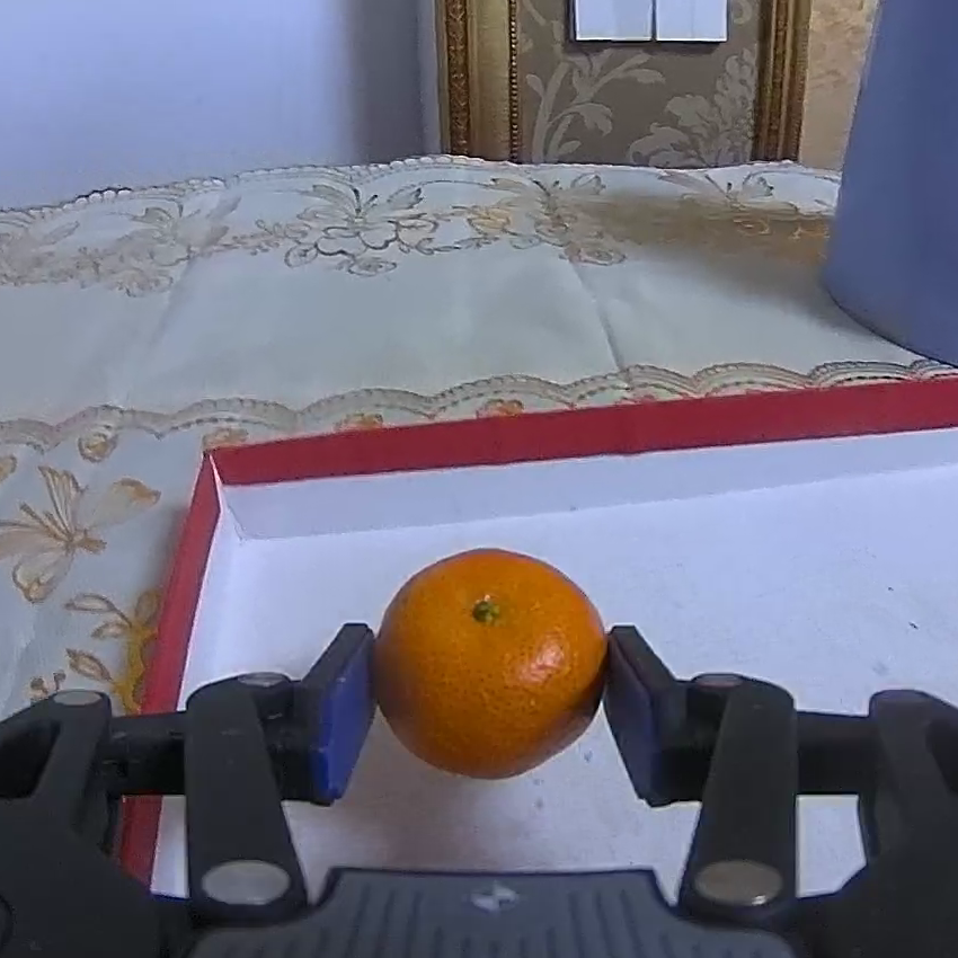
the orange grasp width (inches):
1.5
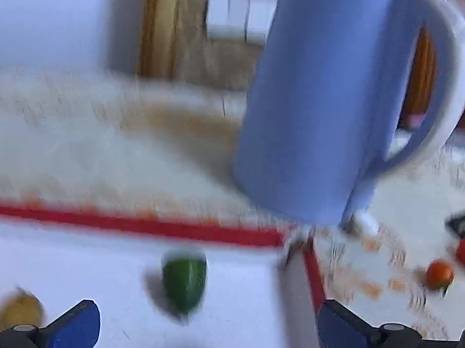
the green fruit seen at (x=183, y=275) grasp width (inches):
1.1
